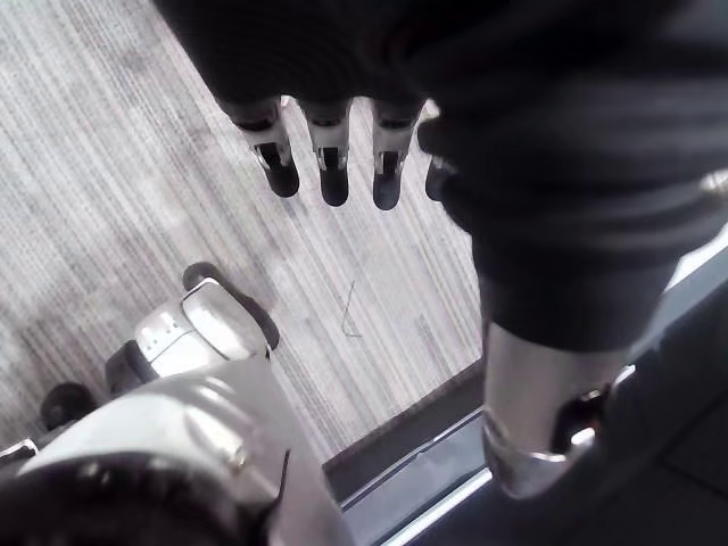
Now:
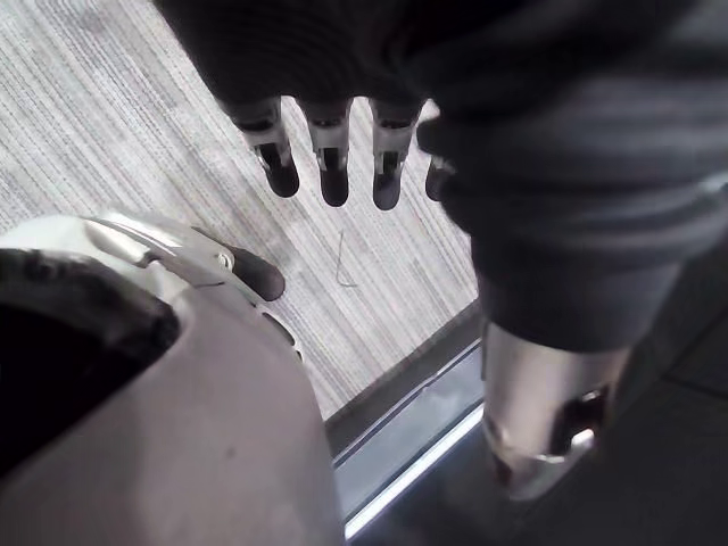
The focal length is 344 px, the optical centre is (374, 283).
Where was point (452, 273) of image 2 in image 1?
[456, 332]
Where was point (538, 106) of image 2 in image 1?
on the gripper
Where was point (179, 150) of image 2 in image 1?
[203, 191]
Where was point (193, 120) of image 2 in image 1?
[222, 163]
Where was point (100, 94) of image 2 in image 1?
[134, 131]
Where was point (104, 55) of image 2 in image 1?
[142, 94]
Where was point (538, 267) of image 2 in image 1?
on the gripper
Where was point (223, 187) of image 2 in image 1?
[242, 229]
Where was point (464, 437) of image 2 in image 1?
[454, 508]
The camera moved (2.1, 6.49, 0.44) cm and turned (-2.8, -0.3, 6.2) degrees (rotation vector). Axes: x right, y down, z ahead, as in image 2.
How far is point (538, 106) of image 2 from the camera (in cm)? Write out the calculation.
In image 1: it moves with the camera, so can't triangulate
Depth ≈ 5.0 cm
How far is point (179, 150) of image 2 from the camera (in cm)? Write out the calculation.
In image 1: (203, 191)
Lens distortion: small
With the camera's turn undone = (203, 191) rotated by (2.8, 0.3, -6.2) degrees = (193, 192)
Disparity in y = 192 − 150 = 42 px
Pixels from centre = 192 − 283 = -91 px
Depth = (focal length × move down − pixels from centre × move ahead) ÷ disparity = (344 × 6.49 − (-91) × 0.44) ÷ 42 = (2232.56 − (-40.04)) ÷ 42 = 2272.6 ÷ 42 = 54.1 cm
